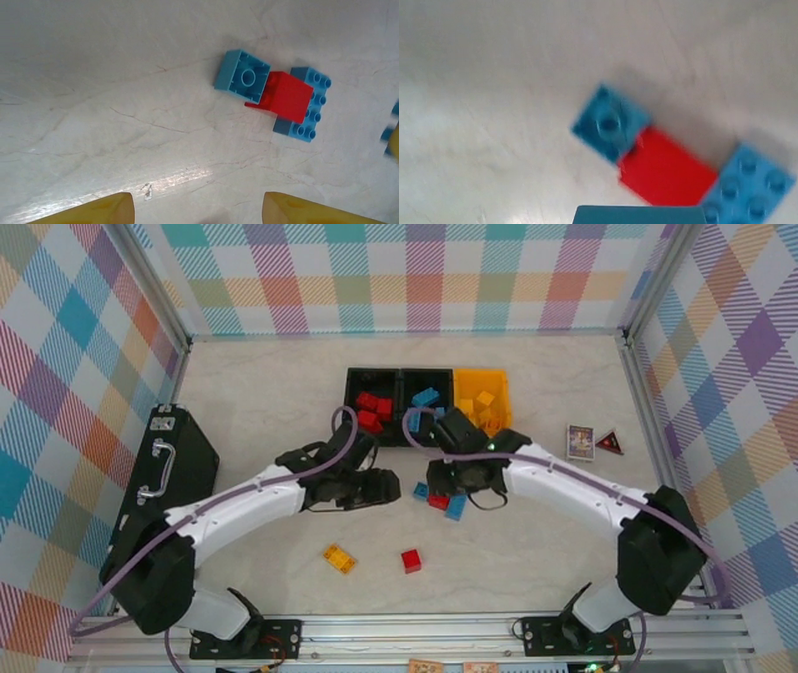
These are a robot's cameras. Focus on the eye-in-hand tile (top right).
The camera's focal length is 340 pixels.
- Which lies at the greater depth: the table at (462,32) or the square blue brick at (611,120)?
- The table.
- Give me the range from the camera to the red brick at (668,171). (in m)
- 0.164 m.
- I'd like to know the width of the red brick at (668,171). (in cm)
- 4.1 cm.
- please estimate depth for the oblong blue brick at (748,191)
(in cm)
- 16.9 cm.
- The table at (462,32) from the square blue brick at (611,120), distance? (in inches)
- 4.6 in.
